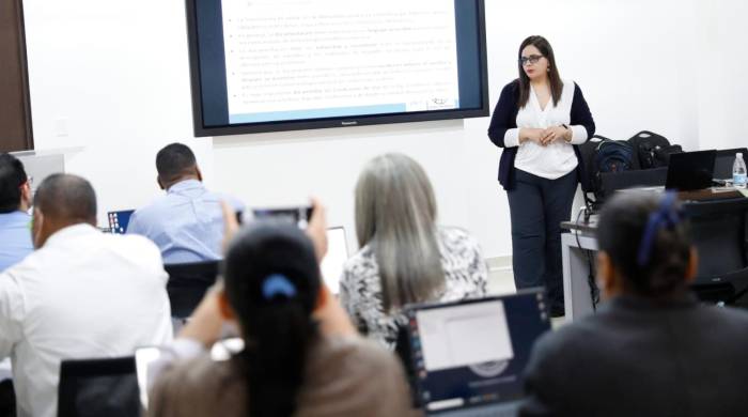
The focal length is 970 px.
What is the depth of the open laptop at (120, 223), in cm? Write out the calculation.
Edges: (107, 212), (133, 212)
Physical size ≈ 13.4 cm
Size in the image = 133 − 107 = 26 px
Depth = focal length × physical size ÷ size in the image = 970 × 13.4 ÷ 26 = 499.9 cm
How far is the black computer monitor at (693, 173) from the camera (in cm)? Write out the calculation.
Edges: (666, 171), (714, 171)
Physical size ≈ 22.4 cm
Size in the image = 714 − 666 = 48 px
Depth = focal length × physical size ÷ size in the image = 970 × 22.4 ÷ 48 = 452.7 cm
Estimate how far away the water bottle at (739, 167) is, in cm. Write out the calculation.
Edges: (740, 152), (740, 187)
Physical size ≈ 18.6 cm
Size in the image = 187 − 152 = 35 px
Depth = focal length × physical size ÷ size in the image = 970 × 18.6 ÷ 35 = 515.5 cm
